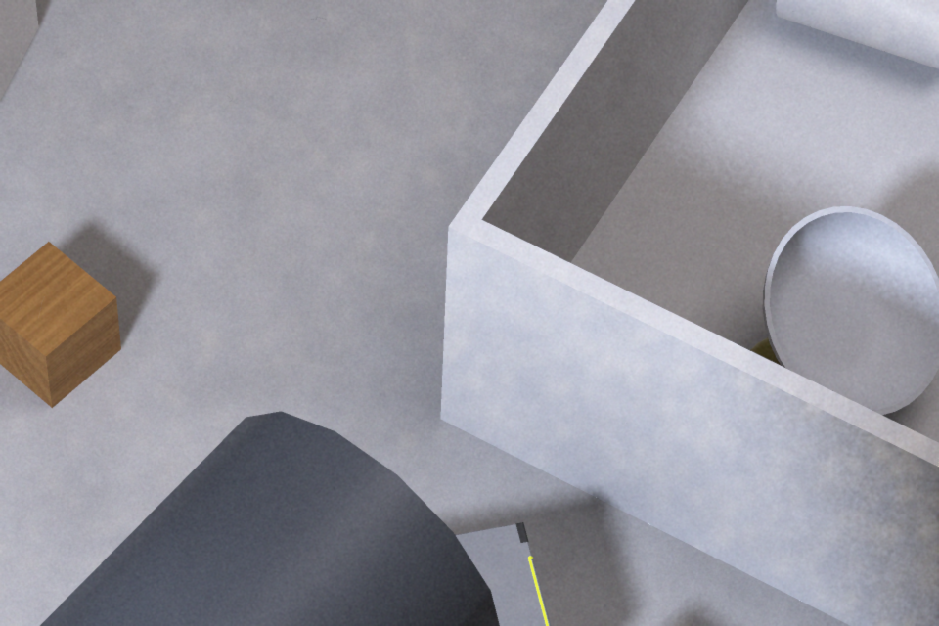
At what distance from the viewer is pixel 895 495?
1.709m

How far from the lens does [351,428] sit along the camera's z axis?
187.3 centimetres

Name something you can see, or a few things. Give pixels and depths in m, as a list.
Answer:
- cube (55, 324): 1.845 m

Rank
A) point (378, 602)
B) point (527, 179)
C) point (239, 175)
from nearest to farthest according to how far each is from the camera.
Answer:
point (378, 602), point (527, 179), point (239, 175)

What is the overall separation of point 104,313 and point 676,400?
0.299 m

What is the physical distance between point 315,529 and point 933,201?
34.93 inches

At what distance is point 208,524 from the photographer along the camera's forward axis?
113.0cm

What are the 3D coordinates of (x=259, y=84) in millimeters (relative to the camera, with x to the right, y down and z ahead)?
(-111, -121, 1987)

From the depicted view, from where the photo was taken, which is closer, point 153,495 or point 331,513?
point 331,513

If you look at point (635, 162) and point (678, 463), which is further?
point (635, 162)

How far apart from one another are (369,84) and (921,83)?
293mm

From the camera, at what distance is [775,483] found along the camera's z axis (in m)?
1.757

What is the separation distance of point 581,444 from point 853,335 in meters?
0.152

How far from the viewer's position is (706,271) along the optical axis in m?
1.927

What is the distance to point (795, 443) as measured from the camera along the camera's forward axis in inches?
67.73

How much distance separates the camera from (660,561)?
72.31 inches

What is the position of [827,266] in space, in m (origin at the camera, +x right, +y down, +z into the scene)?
(0.178, -0.023, 1.867)

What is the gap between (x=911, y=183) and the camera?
6.432 ft
